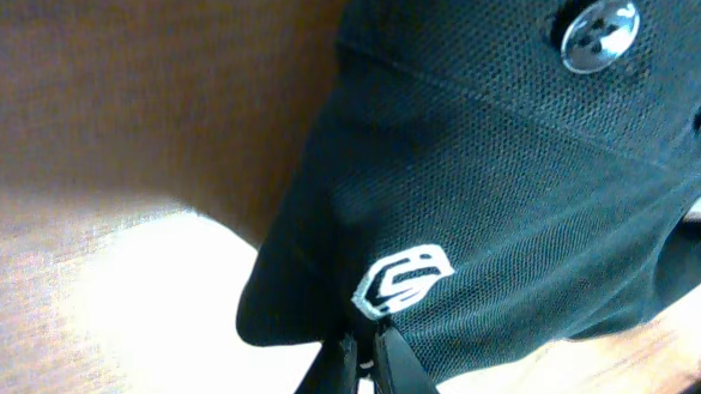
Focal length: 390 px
Question: Which one's nearer, the spot at pixel 346,365 or the spot at pixel 73,248?
Options: the spot at pixel 346,365 | the spot at pixel 73,248
Answer: the spot at pixel 346,365

Question: From this vantage point, how far off is the spot at pixel 144,236?
Options: 1.1 centimeters | 4.8 centimeters | 2.3 centimeters | 10.2 centimeters
Answer: 10.2 centimeters

Question: Quick one: depth of the spot at pixel 292,140?
Options: 7.1 centimeters | 10.7 centimeters | 16.1 centimeters
Answer: 10.7 centimeters

Question: Estimate, in the real 3D scene, the distance from the spot at pixel 313,25 to the spot at pixel 10,213.
Options: 8.1 centimeters | 4.9 centimeters
Answer: 8.1 centimeters

Question: Using depth, how far is the spot at pixel 292,140 from the spot at pixel 144,236?
Options: 4.6 centimeters | 2.6 centimeters | 1.5 centimeters | 7.9 centimeters
Answer: 4.6 centimeters

Question: Find the depth of the spot at pixel 344,129.
Options: 4.7 centimeters | 9.9 centimeters | 2.2 centimeters
Answer: 9.9 centimeters

Question: 20 centimeters: is the spot at pixel 313,25 farther than that from the camera?
Options: No | Yes
Answer: No

Question: Work out how far the spot at pixel 10,213 is from the camera's viewpoint.
Options: 4.6 centimeters | 8.9 centimeters
Answer: 8.9 centimeters

